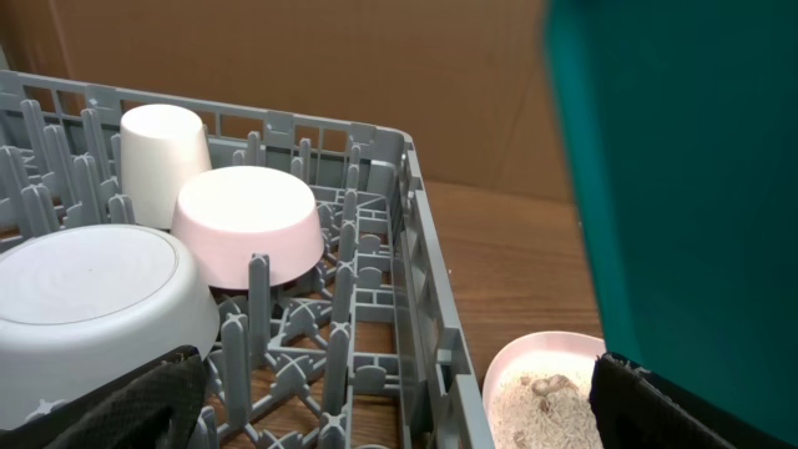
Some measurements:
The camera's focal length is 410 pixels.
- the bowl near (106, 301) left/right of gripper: left
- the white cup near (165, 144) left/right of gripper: left
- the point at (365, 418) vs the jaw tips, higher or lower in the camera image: lower
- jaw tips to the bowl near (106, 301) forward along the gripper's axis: 3.5 in
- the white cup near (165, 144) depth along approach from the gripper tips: 9.0 in
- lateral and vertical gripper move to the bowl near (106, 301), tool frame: 5.7 in left; 1.9 in down
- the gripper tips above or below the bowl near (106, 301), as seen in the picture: below
